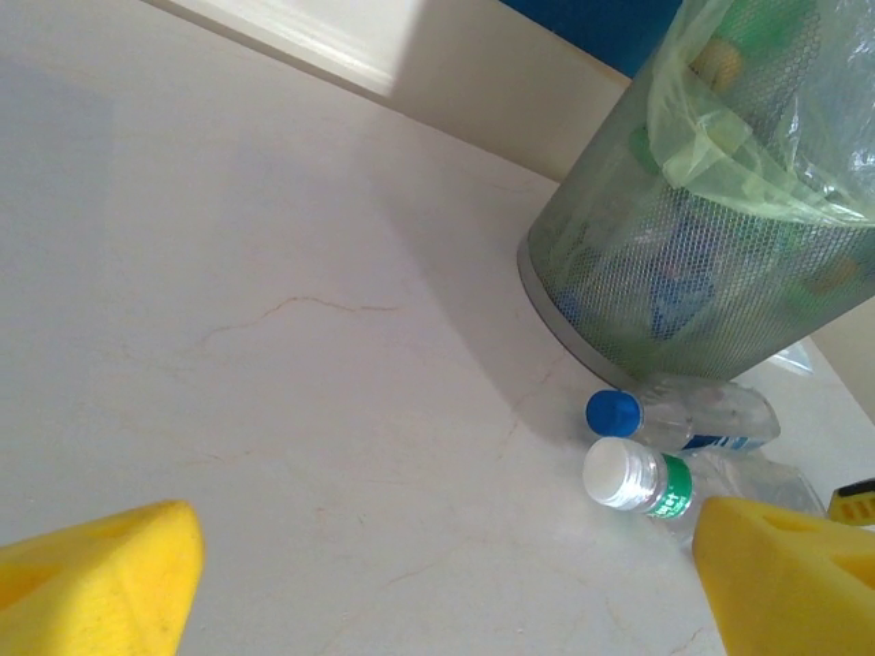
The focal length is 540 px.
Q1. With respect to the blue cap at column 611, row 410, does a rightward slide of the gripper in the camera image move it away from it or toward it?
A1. Toward it.

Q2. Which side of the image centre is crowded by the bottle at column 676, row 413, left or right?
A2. Right.

